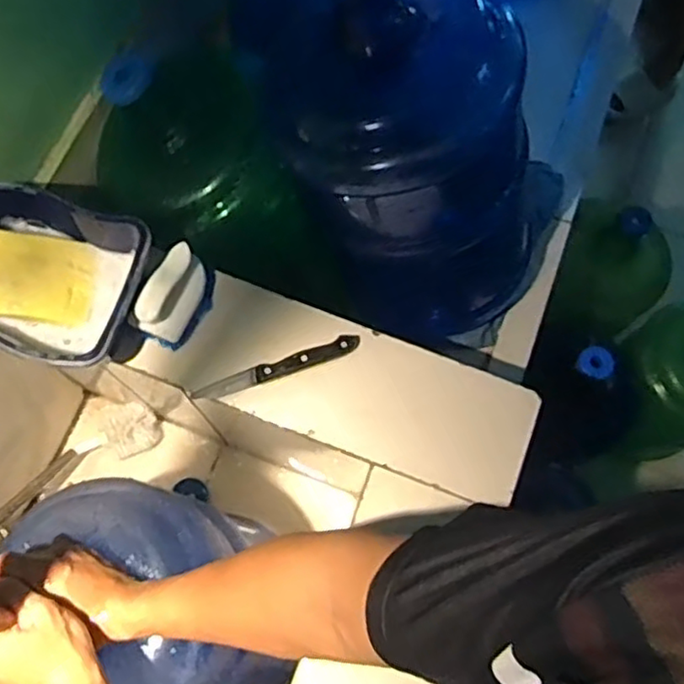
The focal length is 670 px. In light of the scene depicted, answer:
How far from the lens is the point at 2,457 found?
101.8 cm

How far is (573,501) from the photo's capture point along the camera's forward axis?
1.128 meters

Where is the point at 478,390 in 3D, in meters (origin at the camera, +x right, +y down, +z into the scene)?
(0.144, 0.051, 0.712)

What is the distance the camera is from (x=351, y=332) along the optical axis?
724 millimetres

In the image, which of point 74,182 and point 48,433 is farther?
point 48,433

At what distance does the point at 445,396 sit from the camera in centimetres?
71.3

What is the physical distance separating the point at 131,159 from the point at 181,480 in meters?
0.472

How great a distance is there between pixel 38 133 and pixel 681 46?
1.726 m

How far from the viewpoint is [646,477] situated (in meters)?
1.619

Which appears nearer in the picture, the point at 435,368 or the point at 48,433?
the point at 435,368

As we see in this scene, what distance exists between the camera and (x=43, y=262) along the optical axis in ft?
2.268

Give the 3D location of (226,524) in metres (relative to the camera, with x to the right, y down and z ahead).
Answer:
(-0.131, 0.206, 0.757)

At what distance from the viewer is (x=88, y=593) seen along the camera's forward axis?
1.805ft

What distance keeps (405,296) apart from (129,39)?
0.478m

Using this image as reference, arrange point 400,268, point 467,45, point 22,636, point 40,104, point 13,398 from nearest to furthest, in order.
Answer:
point 22,636
point 467,45
point 40,104
point 400,268
point 13,398

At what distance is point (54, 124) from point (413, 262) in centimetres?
46.7

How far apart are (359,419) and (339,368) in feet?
0.191

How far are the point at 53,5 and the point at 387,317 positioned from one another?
1.777ft

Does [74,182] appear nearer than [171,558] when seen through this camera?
No

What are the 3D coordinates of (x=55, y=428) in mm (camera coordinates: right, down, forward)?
(-450, 135, 1051)

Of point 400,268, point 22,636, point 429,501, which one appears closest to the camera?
point 22,636

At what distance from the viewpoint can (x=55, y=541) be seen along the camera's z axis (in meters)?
0.616

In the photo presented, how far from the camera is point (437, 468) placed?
69.0cm
